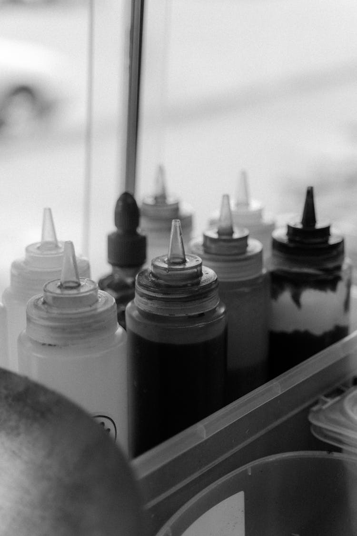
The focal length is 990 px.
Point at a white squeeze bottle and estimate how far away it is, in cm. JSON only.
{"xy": [78, 346], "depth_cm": 67.2}
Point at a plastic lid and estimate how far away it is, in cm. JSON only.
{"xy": [70, 308], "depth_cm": 67.7}
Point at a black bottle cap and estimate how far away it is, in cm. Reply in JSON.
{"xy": [309, 237], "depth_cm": 83.2}
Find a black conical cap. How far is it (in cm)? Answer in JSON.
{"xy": [126, 235], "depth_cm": 79.8}
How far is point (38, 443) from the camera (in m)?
0.595
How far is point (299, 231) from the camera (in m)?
0.834
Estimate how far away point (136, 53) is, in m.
1.034
